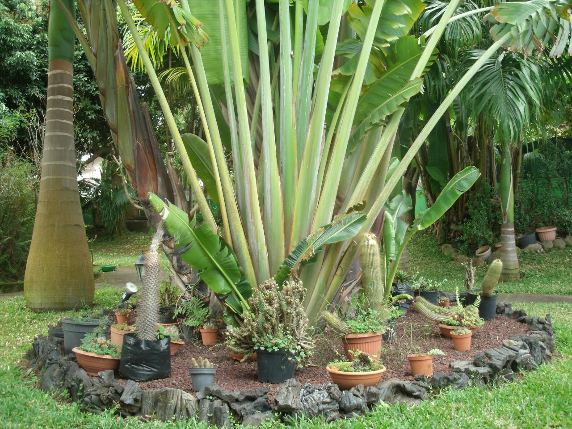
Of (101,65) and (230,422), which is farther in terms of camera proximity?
(101,65)

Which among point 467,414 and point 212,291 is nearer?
point 467,414

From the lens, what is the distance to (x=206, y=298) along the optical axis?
225 inches

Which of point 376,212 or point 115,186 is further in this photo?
point 115,186

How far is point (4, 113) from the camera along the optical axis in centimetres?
1410

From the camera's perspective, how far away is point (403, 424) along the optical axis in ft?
11.1

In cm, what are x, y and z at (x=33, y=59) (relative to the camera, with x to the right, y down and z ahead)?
(-790, -485, 1562)

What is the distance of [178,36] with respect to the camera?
4969 mm

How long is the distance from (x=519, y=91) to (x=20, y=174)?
952 centimetres

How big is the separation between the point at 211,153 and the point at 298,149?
91cm

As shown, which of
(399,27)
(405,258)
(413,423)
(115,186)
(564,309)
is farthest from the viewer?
(115,186)

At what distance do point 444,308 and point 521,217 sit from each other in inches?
303

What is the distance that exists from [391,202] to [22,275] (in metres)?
8.06

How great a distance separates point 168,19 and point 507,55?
5.92 metres

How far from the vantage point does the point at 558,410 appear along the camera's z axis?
3635mm

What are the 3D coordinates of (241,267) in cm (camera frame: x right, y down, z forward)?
(-44, 51, 485)

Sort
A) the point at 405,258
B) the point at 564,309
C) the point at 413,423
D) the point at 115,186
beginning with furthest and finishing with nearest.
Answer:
the point at 115,186 → the point at 405,258 → the point at 564,309 → the point at 413,423

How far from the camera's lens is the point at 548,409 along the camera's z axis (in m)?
3.65

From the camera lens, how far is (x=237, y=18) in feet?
17.6

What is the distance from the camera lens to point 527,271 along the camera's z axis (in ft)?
35.0

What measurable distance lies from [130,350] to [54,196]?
13.8 feet

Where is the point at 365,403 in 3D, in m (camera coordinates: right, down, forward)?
(0.58, 1.38, 3.65)

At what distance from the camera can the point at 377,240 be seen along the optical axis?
574 centimetres
